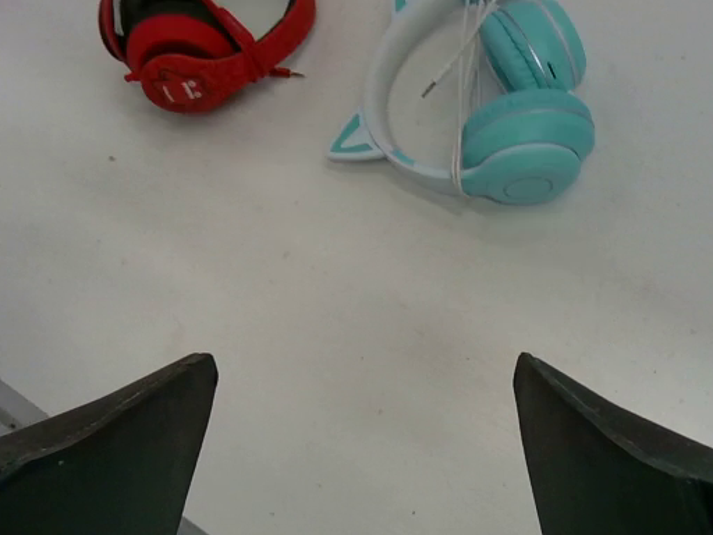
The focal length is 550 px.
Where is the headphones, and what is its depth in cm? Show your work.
Pixel: (188, 53)
Endpoints: (102, 39), (304, 39)
Apparent size = 304 - 102 = 202 px
Actual size ≈ 16.5 cm
Depth = focal length · actual size / apparent size = 550 · 16.5 / 202 = 44.9 cm
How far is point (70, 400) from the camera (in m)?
0.430
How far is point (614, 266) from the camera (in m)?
0.384
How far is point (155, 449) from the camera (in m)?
0.112
